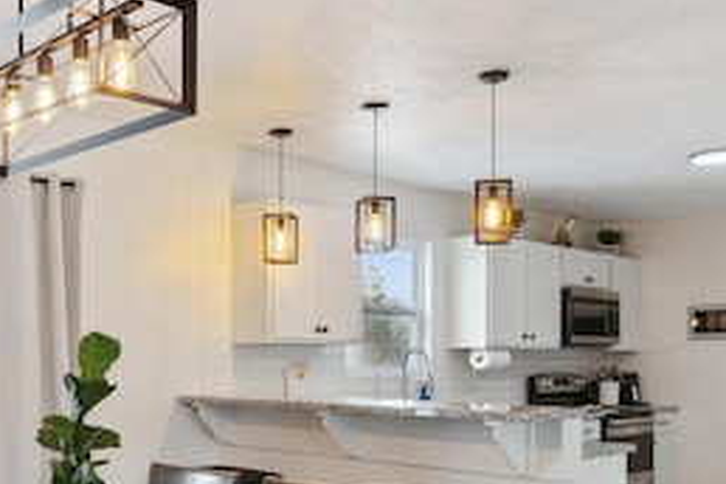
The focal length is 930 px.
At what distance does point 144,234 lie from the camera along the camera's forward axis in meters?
4.67

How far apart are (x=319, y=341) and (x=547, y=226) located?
314cm

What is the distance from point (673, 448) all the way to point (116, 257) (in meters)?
5.07

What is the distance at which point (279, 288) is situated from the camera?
5.00m

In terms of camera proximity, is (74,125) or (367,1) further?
(74,125)

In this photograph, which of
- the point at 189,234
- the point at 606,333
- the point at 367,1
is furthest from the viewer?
the point at 606,333

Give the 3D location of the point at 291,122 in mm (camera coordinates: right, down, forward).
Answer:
(-372, -575, 4685)

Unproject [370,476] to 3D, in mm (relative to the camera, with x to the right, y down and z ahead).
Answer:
(27, 1066, 4127)

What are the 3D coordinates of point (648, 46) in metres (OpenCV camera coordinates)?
(1.04, -0.70, 3.78)

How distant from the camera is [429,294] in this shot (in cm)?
648

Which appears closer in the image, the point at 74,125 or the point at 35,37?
the point at 35,37

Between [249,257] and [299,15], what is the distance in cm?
199

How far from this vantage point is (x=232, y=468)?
15.2ft

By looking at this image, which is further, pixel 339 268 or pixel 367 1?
pixel 339 268

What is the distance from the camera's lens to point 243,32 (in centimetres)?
344

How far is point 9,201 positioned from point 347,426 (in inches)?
71.4

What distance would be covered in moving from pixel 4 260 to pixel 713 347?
5687mm

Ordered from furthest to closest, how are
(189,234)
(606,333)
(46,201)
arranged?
1. (606,333)
2. (189,234)
3. (46,201)

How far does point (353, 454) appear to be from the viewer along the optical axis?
4.20 metres

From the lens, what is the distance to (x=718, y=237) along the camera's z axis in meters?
7.64

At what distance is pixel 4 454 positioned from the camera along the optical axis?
3767 millimetres

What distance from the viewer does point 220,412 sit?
4.75 metres

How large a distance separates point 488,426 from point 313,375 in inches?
81.0
